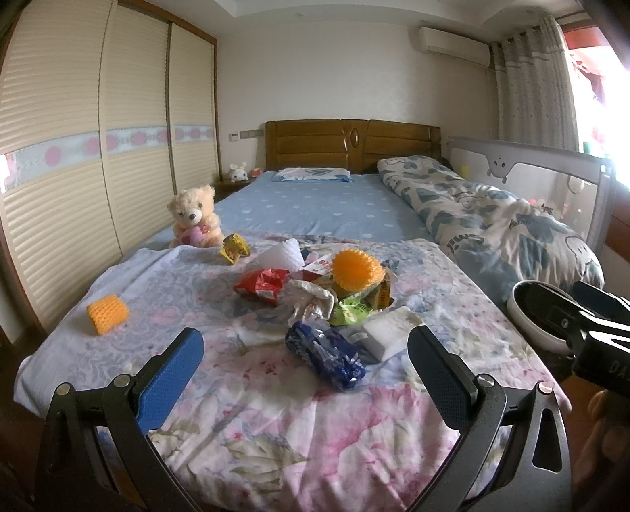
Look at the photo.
[INFO] greater camera distance (the teddy bear @ (195, 218), pixel (316, 141)): Pixel (316, 141).
[INFO] the red wrapper @ (263, 285)–the teddy bear @ (195, 218) distance: 14.1 inches.
[INFO] lens-to-green packet @ (352, 313) distance: 13.5 inches.
[INFO] the blue wrapper @ (326, 355) z-depth: 9.8 inches.
[INFO] spatial distance the green packet @ (352, 313) to the bed @ (275, 436): 7.8 inches.
